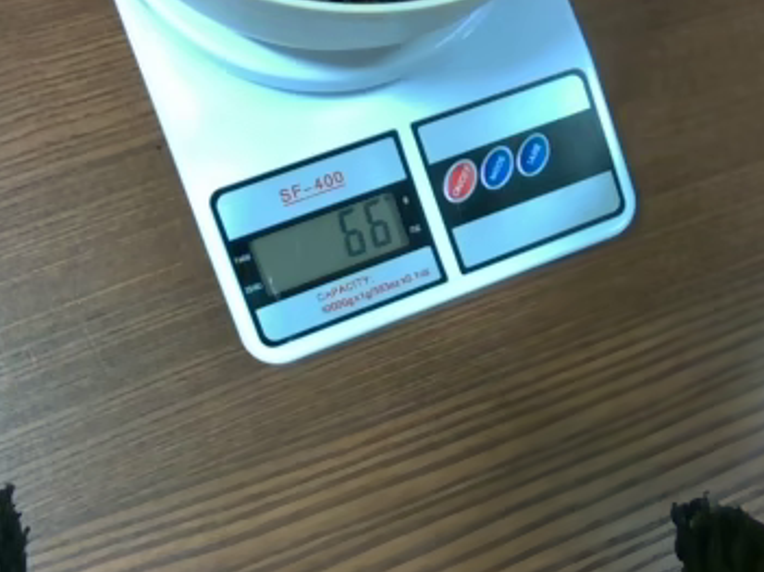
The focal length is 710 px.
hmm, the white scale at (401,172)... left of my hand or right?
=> Right.
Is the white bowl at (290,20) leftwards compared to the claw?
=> Yes.
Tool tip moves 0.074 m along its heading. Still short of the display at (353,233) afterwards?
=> Yes.
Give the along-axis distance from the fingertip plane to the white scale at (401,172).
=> 16.5 cm.
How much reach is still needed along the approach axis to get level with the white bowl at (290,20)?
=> 11.1 cm.
